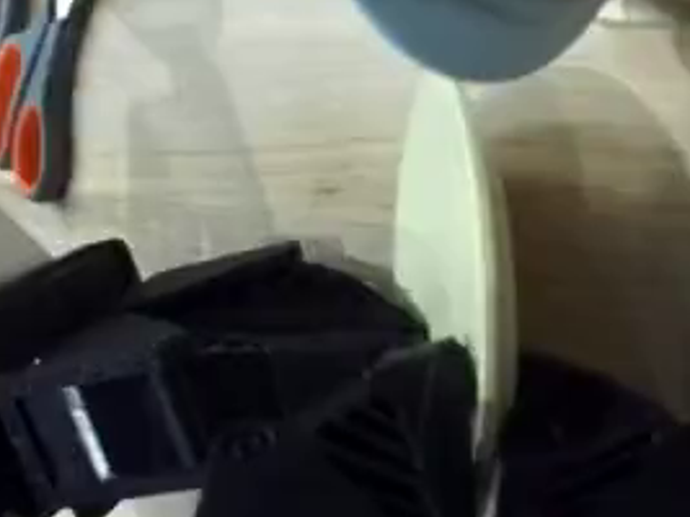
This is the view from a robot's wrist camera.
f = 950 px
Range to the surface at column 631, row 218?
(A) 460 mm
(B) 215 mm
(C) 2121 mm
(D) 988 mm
B
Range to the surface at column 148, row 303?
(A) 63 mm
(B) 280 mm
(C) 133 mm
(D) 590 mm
B
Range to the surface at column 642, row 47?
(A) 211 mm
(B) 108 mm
A
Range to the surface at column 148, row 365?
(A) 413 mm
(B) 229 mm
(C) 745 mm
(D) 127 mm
B
